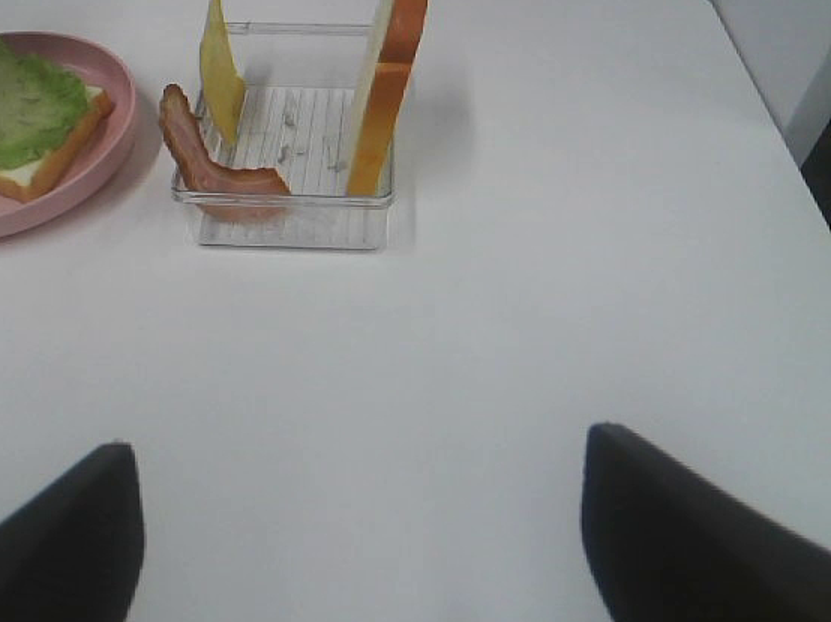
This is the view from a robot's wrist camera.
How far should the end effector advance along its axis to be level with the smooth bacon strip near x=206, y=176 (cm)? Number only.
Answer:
34.5
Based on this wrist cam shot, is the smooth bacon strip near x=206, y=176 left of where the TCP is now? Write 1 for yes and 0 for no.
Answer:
1
